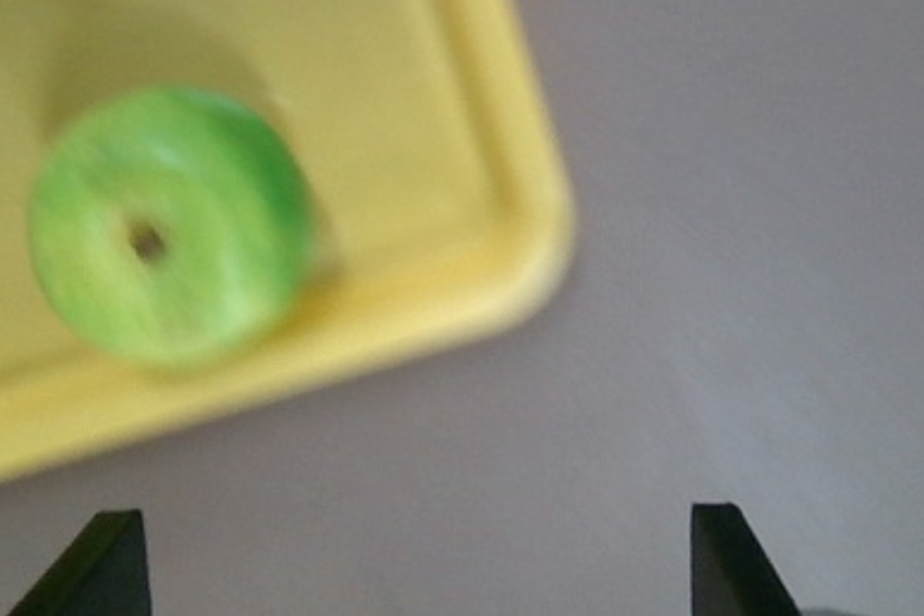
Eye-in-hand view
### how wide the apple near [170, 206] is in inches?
3.1 in

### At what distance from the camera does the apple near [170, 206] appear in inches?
9.9 in

